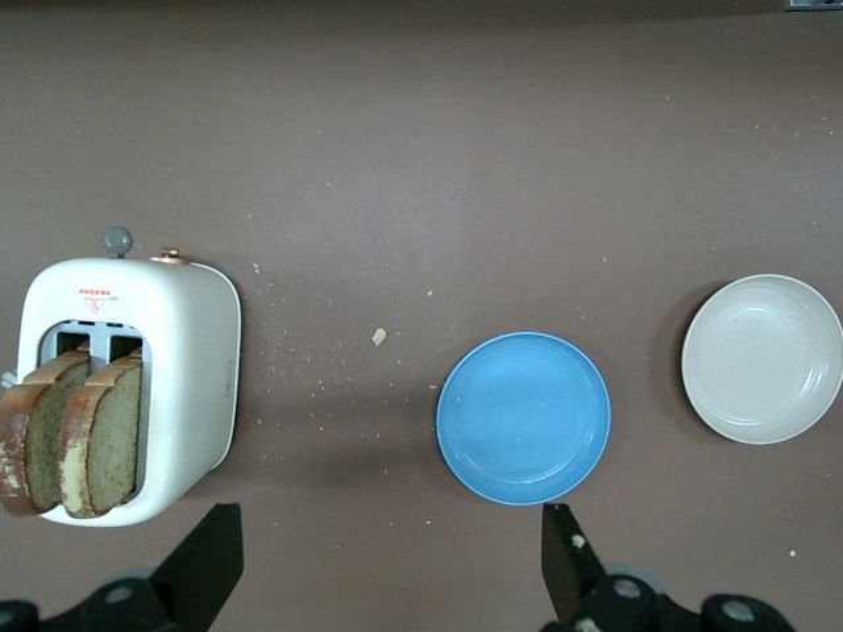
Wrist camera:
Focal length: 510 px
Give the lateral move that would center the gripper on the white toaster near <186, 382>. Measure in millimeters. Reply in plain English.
The TCP must translate sideways to align with the white toaster near <186, 382>, by 191 millimeters to the left.
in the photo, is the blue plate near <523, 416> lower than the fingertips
No.
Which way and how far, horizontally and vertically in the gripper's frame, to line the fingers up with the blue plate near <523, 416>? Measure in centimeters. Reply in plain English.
In the tool frame, pointing the fingers straight at the blue plate near <523, 416> calls for a shift of 12.3 centimeters to the right and 8.5 centimeters down.
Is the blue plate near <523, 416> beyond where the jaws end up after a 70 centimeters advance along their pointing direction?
No.
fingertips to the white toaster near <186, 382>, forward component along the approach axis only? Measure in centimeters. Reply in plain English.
The approach depth from the fingertips to the white toaster near <186, 382> is about 26.2 centimeters.
